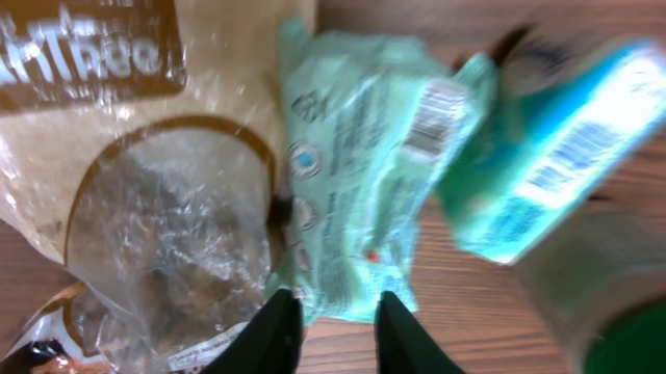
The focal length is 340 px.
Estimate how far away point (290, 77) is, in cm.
11.4
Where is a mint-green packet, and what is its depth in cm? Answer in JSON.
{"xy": [385, 113], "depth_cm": 10.5}
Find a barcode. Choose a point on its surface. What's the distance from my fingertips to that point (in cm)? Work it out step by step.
Where the fingertips would meet: pixel (330, 306), depth ≈ 9.5 cm
Barcode: pixel (440, 110), depth ≈ 10.5 cm
Forward = object depth - fingertip depth = 10.5 - 9.5 = 1.0 cm
Right of the fingertips ≈ 3.4 cm
Down from the fingertips ≈ -5.8 cm
Total distance = √(forward² + right² + down²) = √(1.0² + 3.4² + (-5.8)²) = 6.8 cm
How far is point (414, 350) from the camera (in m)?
0.06
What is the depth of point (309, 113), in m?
0.11
